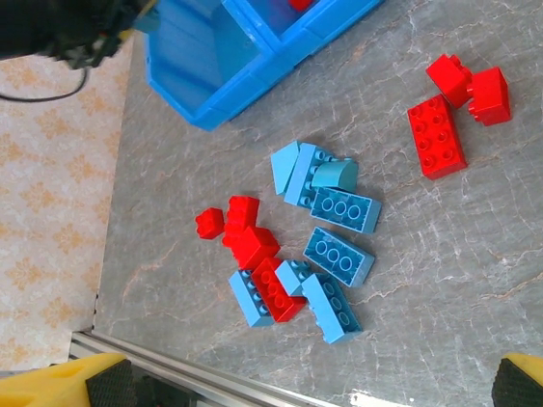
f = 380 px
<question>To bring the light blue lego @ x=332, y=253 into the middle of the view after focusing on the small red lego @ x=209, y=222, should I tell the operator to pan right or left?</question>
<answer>right</answer>
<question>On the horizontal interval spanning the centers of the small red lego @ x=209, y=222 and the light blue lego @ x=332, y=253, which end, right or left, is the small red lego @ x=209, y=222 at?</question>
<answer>left</answer>
